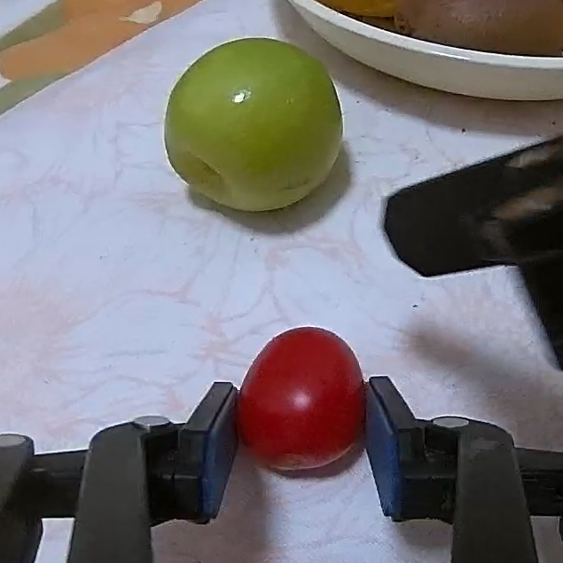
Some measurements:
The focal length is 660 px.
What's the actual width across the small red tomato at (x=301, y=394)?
3 cm.
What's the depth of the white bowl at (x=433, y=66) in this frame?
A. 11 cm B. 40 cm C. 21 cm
C.
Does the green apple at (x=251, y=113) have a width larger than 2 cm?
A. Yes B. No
A.
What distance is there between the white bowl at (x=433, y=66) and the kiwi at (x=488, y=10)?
3 cm.
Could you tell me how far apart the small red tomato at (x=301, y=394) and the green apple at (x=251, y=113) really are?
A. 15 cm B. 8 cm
B.
